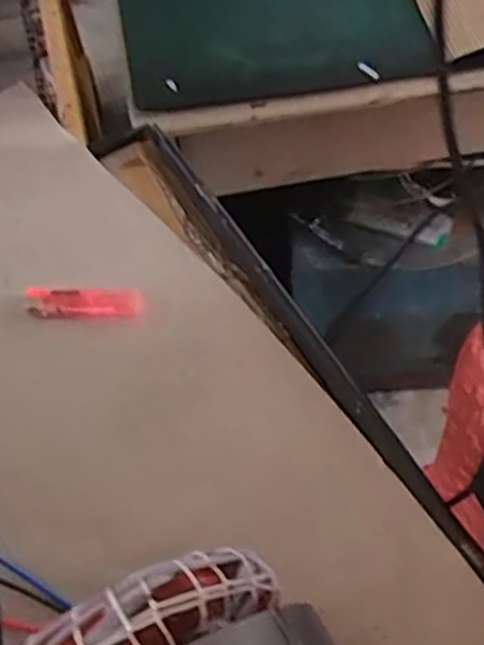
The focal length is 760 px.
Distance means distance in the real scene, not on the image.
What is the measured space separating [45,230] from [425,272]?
0.674 m

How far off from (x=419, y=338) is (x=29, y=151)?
32.39 inches

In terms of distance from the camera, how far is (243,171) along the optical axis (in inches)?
33.28

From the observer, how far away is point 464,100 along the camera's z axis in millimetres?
795

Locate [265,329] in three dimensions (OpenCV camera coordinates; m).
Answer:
(0.017, 0.005, 0.519)

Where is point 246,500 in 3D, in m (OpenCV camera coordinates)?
(0.003, 0.107, 0.449)

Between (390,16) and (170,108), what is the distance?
0.258m

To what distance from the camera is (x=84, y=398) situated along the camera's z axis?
1.641 ft

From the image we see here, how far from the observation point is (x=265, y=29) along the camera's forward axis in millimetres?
791

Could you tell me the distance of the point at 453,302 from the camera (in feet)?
3.838

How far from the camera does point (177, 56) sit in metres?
0.760

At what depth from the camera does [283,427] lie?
47.3cm

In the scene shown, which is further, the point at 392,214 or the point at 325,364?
the point at 392,214

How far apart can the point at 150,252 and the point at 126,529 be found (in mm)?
206

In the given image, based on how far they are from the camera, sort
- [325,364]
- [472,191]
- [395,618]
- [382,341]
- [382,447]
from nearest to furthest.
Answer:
[395,618] < [382,447] < [325,364] < [472,191] < [382,341]

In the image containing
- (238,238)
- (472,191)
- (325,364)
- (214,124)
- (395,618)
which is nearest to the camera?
(395,618)

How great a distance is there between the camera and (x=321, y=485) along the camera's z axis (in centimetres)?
44.4

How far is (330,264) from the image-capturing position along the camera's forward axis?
109.4 cm

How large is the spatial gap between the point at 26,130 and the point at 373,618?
0.435 m

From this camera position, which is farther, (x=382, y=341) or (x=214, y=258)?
(x=382, y=341)

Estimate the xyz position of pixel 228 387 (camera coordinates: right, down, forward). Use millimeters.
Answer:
(-8, 43, 496)

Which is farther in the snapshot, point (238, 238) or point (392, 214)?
point (392, 214)

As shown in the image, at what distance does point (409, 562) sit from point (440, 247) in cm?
75.8
